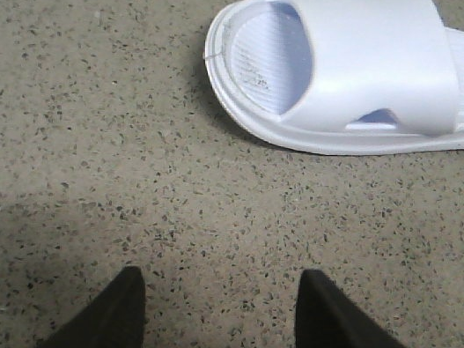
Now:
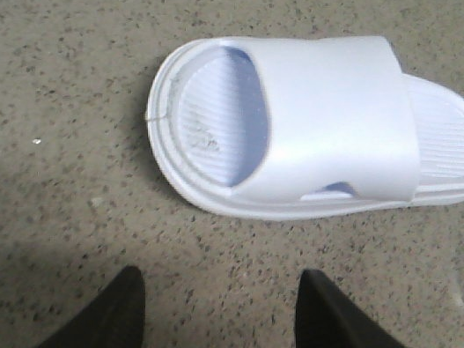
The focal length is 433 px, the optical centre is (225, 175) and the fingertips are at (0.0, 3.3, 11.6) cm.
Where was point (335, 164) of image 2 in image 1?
[374, 91]
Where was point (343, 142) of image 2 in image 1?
[383, 71]
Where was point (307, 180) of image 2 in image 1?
[350, 105]
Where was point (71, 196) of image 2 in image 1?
[145, 126]
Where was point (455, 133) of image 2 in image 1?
out of view
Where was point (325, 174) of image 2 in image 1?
[366, 100]
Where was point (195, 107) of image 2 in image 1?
[246, 52]
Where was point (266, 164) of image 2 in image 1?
[310, 91]
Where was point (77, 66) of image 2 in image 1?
[144, 26]
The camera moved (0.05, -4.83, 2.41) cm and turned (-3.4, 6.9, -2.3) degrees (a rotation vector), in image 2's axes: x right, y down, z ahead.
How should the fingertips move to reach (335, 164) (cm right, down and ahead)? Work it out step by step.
Same point in image 1: (374, 91)
Lens distortion: small
Without the rotation = (374, 91) rotated by (3.4, -6.9, 2.3) degrees = (323, 72)
Parallax in y = 72 - 164 = -92 px
Pixels from centre = 72 - 175 = -103 px
Depth = (focal length * move down - pixels from centre * move ahead) / parallax = (433 * (-4.83) - (-103) * 2.41) / (-92) = (-2091.39 - (-248.23)) / (-92) = -1843.16 / (-92) = 20.0 cm
Right of the camera = (x - centre x) * depth / focal length = (335 - 225) * 20.0 / 433 = 5.1 cm
Down from the camera = (y - centre y) * depth / focal length = (164 - 175) * 20.0 / 433 = -0.5 cm
Offset = (right, down, depth) - fingertips = (5.1, -0.5, 20.0) - (0.0, 3.3, 11.6) = (5.1, -3.8, 8.4) cm
Would the fingertips close on that exact spot? no
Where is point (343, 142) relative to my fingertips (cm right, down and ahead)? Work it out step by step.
Same point in image 1: (383, 71)
Lens distortion: small
Without the rotation = (383, 71) rotated by (3.4, -6.9, 2.3) degrees = (332, 53)
Parallax in y = 53 - 142 = -89 px
Pixels from centre = 53 - 175 = -122 px
Depth = (focal length * move down - pixels from centre * move ahead) / parallax = (433 * (-4.83) - (-122) * 2.41) / (-89) = (-2091.39 - (-294.02)) / (-89) = -1797.37 / (-89) = 20.2 cm
Right of the camera = (x - centre x) * depth / focal length = (343 - 225) * 20.2 / 433 = 5.5 cm
Down from the camera = (y - centre y) * depth / focal length = (142 - 175) * 20.2 / 433 = -1.5 cm
Offset = (right, down, depth) - fingertips = (5.5, -1.5, 20.2) - (0.0, 3.3, 11.6) = (5.5, -4.8, 8.6) cm
Would the fingertips close on that exact spot? no
